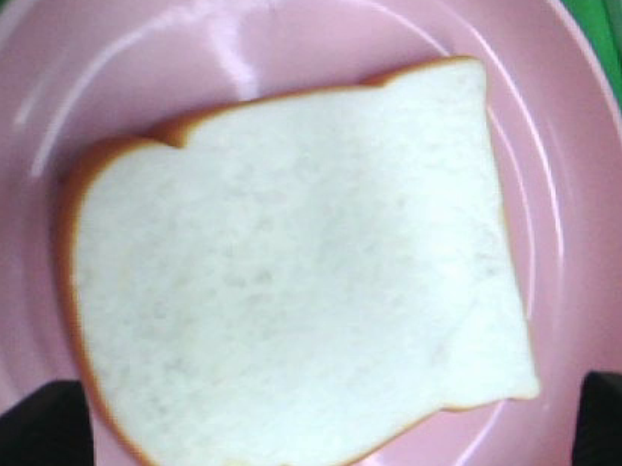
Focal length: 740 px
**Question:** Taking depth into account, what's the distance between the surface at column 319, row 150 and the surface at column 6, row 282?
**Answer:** Approximately 83 millimeters.

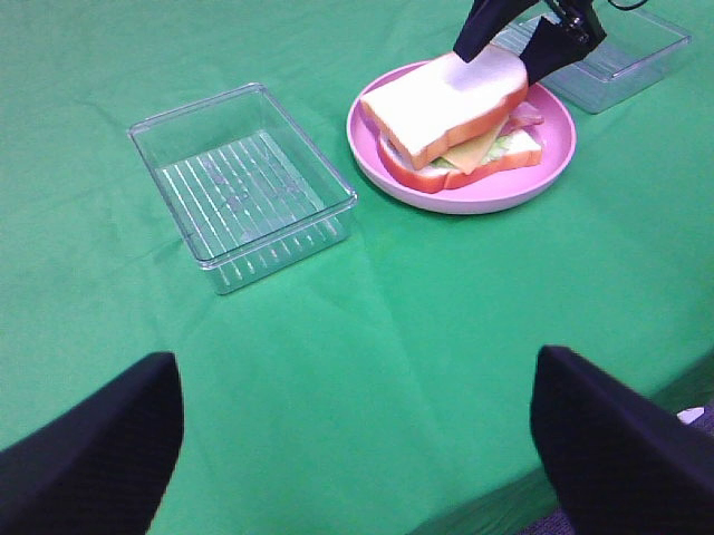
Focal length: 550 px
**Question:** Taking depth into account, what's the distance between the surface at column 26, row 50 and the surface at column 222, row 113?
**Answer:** Approximately 330 millimeters.

